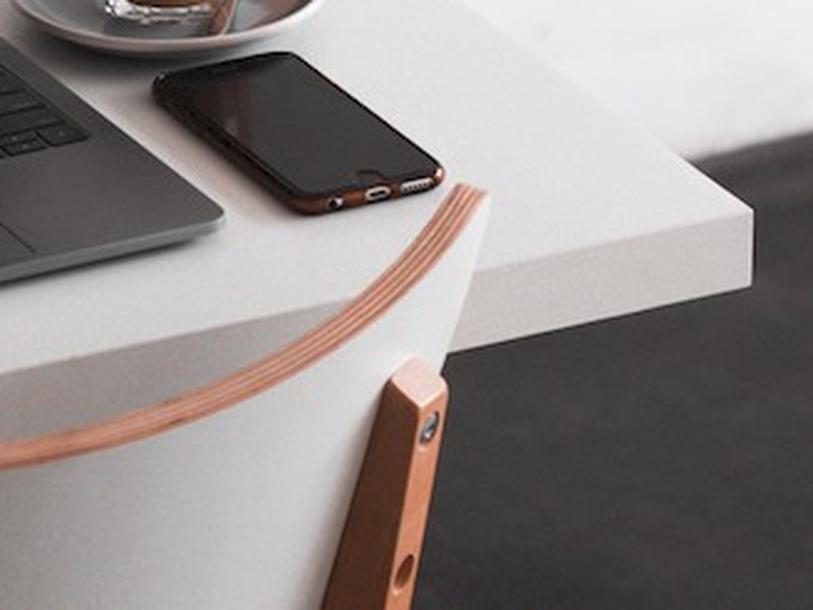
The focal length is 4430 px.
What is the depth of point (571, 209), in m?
1.75
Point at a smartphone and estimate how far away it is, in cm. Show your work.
Pixel: (298, 132)
Opposite edges: (162, 75), (435, 187)
Span in the image = sqrt((435 - 162)**2 + (187 - 75)**2) = 295 px
True span ~ 11.9 cm
Distance from the camera = focal length * true span / span in the image = 4430 * 11.9 / 295 = 178.7 cm
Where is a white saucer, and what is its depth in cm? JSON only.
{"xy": [85, 21], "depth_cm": 189.0}
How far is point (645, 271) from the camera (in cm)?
173.9
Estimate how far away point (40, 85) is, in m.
1.84
